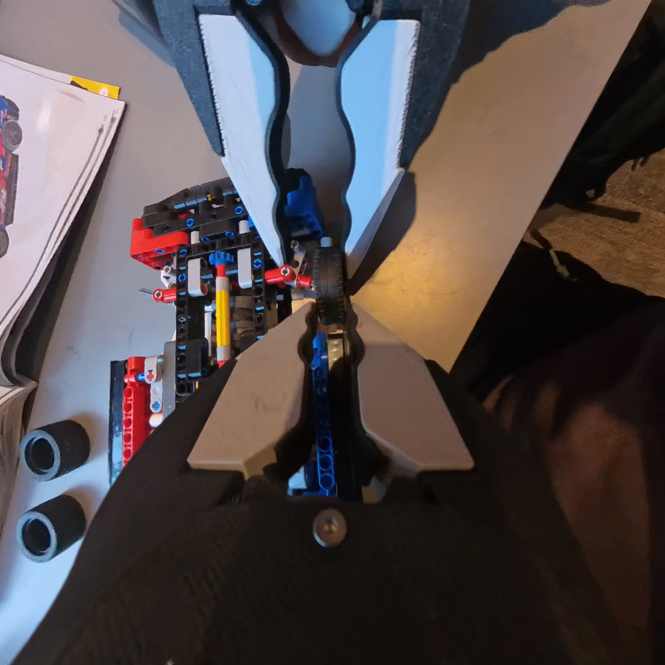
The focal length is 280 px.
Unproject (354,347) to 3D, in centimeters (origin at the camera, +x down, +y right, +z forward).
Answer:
(0.6, 0.8, 10.5)

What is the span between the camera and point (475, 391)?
10.59 inches

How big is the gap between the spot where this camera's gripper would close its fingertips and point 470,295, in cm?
9.3

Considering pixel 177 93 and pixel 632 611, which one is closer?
pixel 632 611

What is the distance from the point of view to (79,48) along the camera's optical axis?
0.767ft

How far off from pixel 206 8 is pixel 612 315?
1.063 ft

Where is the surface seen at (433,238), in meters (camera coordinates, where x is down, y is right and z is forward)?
(-0.061, 0.066, 0.183)

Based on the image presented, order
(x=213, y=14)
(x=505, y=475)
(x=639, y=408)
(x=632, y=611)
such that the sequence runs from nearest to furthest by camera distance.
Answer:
(x=505, y=475) → (x=213, y=14) → (x=632, y=611) → (x=639, y=408)

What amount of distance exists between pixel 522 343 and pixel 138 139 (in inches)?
14.70

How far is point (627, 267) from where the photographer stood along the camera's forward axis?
73.7 cm

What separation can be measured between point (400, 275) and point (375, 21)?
4.76 inches

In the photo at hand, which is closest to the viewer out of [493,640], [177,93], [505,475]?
[493,640]

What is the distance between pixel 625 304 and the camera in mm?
237

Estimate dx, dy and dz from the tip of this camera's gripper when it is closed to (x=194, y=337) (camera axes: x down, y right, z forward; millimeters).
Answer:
(18, -80, 11)

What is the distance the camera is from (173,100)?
21.8cm

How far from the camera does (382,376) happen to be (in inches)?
3.45

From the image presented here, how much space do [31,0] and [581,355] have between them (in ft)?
1.760

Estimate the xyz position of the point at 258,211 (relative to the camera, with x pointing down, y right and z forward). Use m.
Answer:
(-0.058, -0.035, 0.133)

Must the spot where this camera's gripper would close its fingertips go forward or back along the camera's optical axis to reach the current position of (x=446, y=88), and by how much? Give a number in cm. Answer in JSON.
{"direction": "forward", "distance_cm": 2.7}

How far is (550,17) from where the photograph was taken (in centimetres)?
16.8

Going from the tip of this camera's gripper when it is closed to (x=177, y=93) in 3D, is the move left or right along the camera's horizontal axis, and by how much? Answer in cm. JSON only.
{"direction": "left", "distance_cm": 12.1}

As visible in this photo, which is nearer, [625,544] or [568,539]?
[568,539]

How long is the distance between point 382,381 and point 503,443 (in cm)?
3.4

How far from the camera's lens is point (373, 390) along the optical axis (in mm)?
83

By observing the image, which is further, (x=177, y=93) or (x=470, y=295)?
(x=177, y=93)

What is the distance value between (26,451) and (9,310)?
11.3 cm

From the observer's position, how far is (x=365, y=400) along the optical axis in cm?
8.0
